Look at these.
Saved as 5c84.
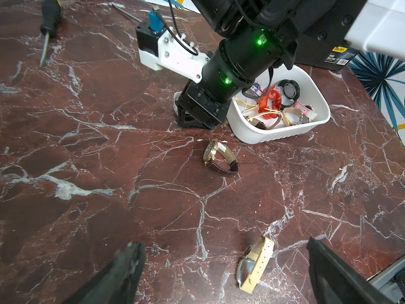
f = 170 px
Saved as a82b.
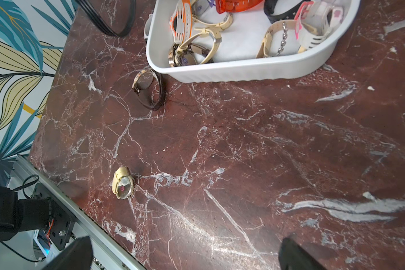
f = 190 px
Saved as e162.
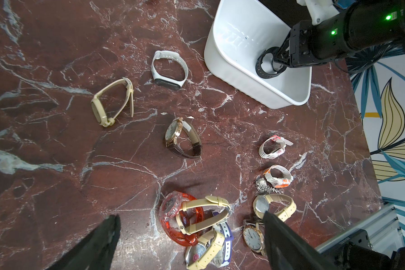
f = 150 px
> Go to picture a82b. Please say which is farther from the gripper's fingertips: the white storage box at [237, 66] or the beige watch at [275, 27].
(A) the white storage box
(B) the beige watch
B
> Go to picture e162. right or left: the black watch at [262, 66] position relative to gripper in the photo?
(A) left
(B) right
B
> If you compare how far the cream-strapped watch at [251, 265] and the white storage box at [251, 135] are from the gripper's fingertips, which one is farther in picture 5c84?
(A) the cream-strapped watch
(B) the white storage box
B
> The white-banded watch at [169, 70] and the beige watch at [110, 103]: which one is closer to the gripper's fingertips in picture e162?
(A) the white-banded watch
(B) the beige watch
B
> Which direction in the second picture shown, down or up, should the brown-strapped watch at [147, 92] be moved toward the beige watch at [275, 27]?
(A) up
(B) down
A
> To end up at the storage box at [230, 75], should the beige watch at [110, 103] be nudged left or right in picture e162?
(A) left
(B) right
B
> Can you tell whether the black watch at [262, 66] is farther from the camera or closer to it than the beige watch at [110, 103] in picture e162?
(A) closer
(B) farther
B
